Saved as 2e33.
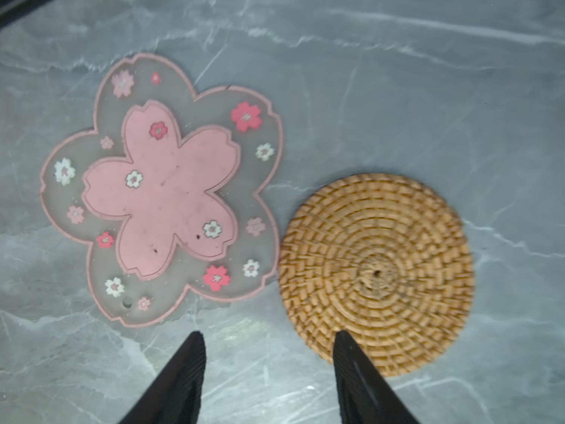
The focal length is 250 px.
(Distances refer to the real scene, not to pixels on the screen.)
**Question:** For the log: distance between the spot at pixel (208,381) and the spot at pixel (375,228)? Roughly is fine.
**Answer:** 5 inches

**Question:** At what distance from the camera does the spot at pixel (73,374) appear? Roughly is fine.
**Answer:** 6 inches

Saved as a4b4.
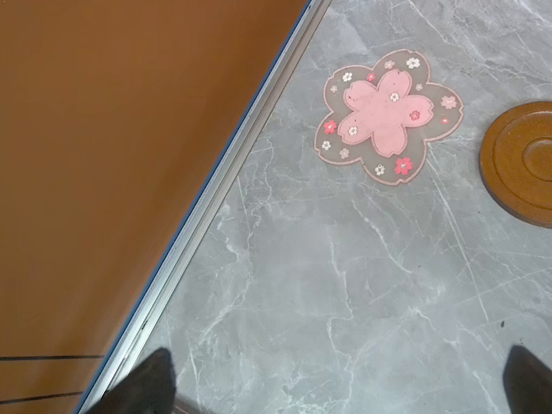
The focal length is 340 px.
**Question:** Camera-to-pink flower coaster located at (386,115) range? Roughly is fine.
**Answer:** 13 inches

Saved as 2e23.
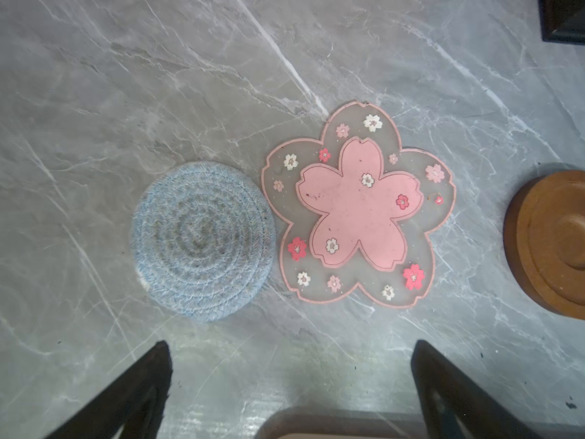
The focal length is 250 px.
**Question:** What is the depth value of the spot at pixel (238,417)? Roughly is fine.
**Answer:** 7 inches

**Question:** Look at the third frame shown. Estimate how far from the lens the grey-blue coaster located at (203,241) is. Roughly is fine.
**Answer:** 7 inches

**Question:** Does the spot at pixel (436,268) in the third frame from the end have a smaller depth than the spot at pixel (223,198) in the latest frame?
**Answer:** Yep

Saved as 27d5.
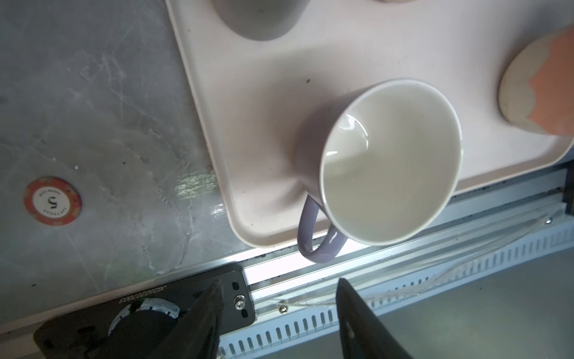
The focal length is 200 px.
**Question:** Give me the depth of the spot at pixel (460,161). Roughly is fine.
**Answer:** 5 inches

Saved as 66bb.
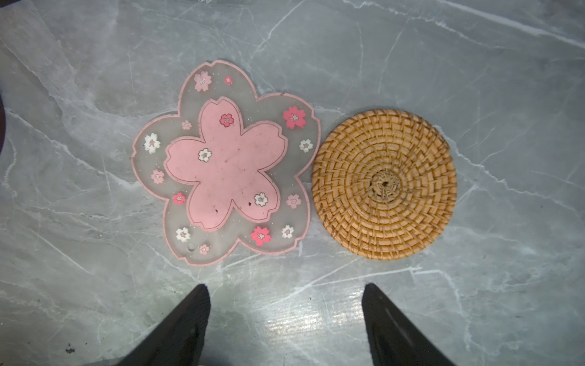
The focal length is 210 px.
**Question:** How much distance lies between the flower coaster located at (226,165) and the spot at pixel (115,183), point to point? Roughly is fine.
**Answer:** 4 inches

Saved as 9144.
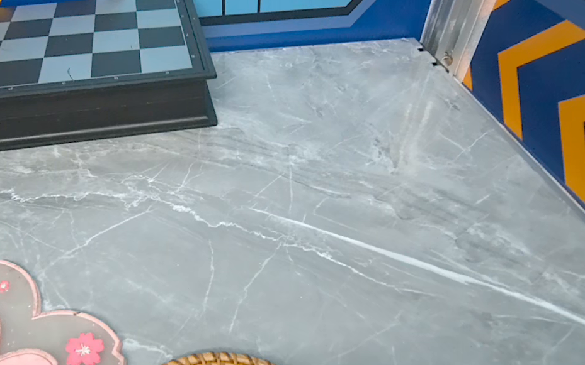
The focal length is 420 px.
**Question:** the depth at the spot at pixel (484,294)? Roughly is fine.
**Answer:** 9 inches

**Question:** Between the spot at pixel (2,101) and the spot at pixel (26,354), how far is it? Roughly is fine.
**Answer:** 7 inches

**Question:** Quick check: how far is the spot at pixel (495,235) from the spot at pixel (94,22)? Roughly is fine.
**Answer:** 13 inches

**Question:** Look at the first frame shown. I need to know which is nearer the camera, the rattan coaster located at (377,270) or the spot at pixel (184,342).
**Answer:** The spot at pixel (184,342)

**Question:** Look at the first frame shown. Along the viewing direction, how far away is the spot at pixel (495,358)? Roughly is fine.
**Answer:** 6 inches

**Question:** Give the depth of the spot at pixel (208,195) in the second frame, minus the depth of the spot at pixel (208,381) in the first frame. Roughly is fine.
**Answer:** 11 inches

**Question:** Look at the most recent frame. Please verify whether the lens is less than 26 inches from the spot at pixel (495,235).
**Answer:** Yep

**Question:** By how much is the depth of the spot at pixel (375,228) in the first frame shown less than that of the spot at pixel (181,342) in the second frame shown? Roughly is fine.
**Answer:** 8 inches

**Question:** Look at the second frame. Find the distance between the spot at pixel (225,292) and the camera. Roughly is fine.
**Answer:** 14 inches

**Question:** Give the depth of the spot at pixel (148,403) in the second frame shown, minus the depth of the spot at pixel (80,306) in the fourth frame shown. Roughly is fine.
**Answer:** -4 inches

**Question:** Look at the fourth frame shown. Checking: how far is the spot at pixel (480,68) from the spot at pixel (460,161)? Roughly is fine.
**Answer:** 6 inches

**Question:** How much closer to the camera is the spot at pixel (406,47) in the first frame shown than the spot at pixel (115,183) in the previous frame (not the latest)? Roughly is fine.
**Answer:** 1 inch

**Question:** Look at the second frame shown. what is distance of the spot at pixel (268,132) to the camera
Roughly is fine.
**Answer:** 15 inches

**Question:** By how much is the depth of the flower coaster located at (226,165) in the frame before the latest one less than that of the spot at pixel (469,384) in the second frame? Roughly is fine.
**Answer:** 3 inches

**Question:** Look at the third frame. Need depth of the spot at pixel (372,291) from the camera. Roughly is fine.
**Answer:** 7 inches

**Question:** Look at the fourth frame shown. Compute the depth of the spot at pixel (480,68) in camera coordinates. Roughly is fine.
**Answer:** 8 inches

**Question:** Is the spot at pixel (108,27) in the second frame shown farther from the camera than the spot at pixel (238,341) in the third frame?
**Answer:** Yep

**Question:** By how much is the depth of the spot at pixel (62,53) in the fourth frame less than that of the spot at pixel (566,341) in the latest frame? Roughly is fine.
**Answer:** 3 inches

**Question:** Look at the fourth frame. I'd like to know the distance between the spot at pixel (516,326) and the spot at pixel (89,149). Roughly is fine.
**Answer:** 22 inches

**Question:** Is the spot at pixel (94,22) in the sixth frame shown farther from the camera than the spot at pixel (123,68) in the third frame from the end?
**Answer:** Yep

